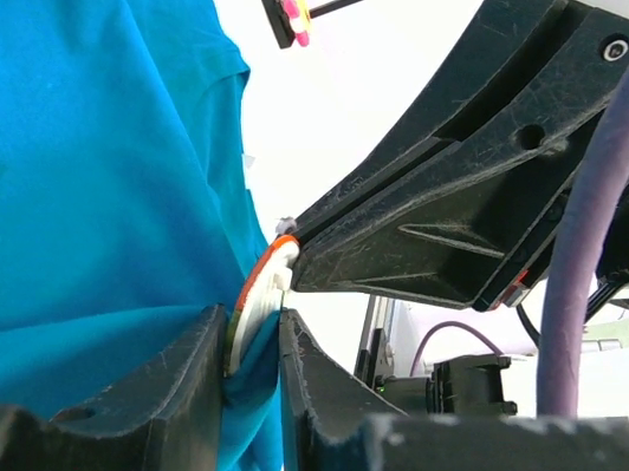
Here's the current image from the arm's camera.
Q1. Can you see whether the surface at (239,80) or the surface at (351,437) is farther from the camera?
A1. the surface at (239,80)

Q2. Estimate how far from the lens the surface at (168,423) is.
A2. roughly 6.4 centimeters

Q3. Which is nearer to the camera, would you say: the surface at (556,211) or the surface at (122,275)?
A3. the surface at (556,211)

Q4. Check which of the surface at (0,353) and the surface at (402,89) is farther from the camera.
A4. the surface at (402,89)

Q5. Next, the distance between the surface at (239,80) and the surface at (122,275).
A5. roughly 19.0 centimeters

